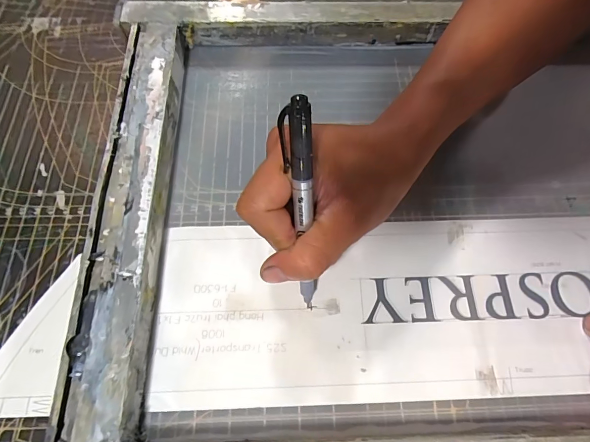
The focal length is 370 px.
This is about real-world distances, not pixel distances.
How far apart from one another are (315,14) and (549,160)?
0.719 ft

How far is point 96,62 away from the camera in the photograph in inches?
12.42

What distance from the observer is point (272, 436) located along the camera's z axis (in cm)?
20.8

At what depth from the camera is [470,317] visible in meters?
0.23

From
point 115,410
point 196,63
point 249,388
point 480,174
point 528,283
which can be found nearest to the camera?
point 115,410

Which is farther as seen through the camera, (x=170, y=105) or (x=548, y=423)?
(x=170, y=105)

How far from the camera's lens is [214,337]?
23.1cm

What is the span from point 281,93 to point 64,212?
7.29 inches

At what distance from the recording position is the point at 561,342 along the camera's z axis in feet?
0.75

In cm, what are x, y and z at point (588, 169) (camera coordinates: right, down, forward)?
(22.4, -3.9, 27.7)

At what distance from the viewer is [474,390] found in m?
0.22

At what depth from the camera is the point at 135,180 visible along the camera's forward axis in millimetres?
245

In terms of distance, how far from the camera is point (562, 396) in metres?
0.22

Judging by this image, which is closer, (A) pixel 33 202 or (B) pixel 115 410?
(B) pixel 115 410

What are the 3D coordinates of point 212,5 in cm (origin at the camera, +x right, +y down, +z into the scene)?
(-6.8, -17.8, 30.9)

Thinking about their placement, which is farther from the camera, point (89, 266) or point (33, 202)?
point (33, 202)

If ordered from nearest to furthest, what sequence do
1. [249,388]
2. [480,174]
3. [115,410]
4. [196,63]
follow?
[115,410]
[249,388]
[480,174]
[196,63]

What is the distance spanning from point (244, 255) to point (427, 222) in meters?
0.13

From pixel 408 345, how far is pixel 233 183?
163 mm

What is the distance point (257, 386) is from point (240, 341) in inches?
1.11

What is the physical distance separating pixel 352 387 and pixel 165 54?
10.67 inches

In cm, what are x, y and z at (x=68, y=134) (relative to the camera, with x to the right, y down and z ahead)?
(-17.1, -6.6, 28.6)

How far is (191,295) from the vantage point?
240 millimetres
